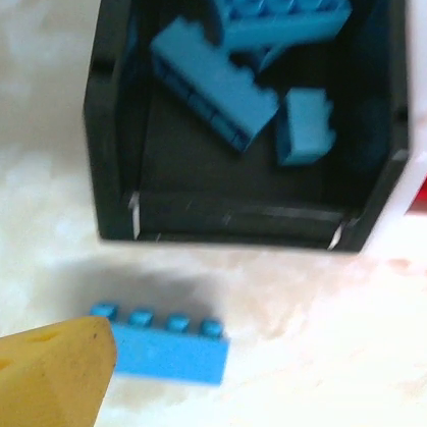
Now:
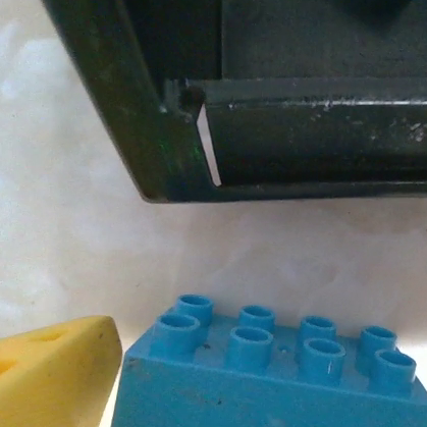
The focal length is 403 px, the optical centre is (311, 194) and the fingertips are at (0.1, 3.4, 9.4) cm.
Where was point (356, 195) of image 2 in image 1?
[202, 241]
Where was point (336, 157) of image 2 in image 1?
[192, 225]
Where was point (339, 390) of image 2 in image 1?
[183, 336]
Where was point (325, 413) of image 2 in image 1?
[175, 347]
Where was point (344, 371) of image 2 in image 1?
[188, 331]
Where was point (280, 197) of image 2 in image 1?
[166, 241]
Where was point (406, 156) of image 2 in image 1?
[223, 227]
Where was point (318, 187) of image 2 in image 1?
[185, 237]
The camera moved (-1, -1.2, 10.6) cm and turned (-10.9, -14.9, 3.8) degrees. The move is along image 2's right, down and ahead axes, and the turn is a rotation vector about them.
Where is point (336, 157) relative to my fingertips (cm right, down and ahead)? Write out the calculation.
Match in image 1: (192, 225)
Lens distortion: small
With the camera's turn undone = (192, 225) rotated by (10.9, 14.9, -3.8) degrees = (300, 152)
Parallax in x = 300 - 336 = -36 px
Pixels from centre = 300 - 311 = -11 px
Depth = (focal length * move right - pixels from centre * move ahead) / parallax = (403 * (-1) - (-11) * 10.6) / (-36) = (-403 - (-116.6)) / (-36) = -286.4 / (-36) = 8.0 cm
Right of the camera = (x - centre x) * depth / focal length = (336 - 311) * 8.0 / 403 = 0.5 cm
Down from the camera = (y - centre y) * depth / focal length = (157 - 194) * 8.0 / 403 = -0.7 cm
From the fingertips = (right, down, depth) - fingertips = (0.5, -0.7, 8.0) - (0.1, 3.4, 9.4) = (0.4, -4.1, -1.4) cm
Is that point where the fingertips would close? no
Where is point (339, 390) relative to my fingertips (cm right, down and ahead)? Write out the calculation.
Match in image 1: (183, 336)
Lens distortion: small
With the camera's turn undone = (183, 336) rotated by (10.9, 14.9, -3.8) degrees = (302, 254)
Parallax in y = 254 - 390 = -136 px
Pixels from centre = 254 - 194 = 60 px
Depth = (focal length * move down - pixels from centre * move ahead) / parallax = (403 * (-1.2) - 60 * 10.6) / (-136) = (-483.6 - 636) / (-136) = -1119.6 / (-136) = 8.2 cm
Right of the camera = (x - centre x) * depth / focal length = (339 - 311) * 8.2 / 403 = 0.6 cm
Down from the camera = (y - centre y) * depth / focal length = (390 - 194) * 8.2 / 403 = 4.0 cm
From the fingertips = (right, down, depth) - fingertips = (0.6, 4.0, 8.2) - (0.1, 3.4, 9.4) = (0.5, 0.6, -1.2) cm
Is that point where the fingertips would close? yes
